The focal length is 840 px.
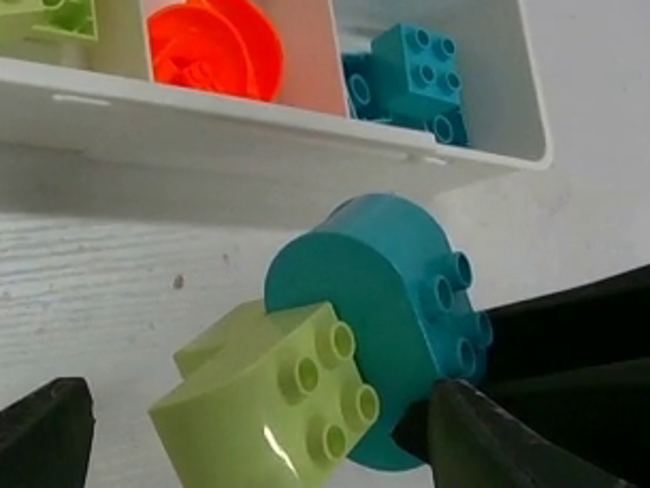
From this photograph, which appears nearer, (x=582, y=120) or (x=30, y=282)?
(x=30, y=282)

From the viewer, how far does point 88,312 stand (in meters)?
0.28

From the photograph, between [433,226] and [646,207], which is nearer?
[433,226]

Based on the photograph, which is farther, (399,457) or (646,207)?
(646,207)

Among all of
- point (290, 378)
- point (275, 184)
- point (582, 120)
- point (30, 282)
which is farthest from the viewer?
point (582, 120)

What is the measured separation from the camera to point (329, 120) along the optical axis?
0.28m

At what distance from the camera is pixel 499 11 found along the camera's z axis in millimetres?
396

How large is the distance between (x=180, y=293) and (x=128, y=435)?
0.182ft

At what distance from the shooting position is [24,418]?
11.7cm

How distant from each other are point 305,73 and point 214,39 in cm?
4.9

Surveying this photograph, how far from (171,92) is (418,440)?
12.3 cm

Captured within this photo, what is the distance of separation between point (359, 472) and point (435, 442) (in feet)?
0.65

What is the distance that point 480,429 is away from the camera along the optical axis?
4.53 inches

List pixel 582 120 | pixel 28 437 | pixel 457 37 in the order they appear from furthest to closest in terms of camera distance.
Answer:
pixel 582 120
pixel 457 37
pixel 28 437

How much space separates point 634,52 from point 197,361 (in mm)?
507

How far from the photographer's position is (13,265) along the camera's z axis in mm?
262

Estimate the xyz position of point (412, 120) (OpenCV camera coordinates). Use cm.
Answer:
(3.8, -5.3, 37.0)

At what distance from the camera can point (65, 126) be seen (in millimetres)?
254

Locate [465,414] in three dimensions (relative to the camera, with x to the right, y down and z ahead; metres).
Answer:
(0.021, 0.026, 0.124)

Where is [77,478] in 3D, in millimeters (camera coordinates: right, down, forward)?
(-42, 40, 139)

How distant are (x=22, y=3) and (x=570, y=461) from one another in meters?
0.20

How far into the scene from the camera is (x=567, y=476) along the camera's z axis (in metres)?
0.10

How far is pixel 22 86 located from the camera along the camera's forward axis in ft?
0.70
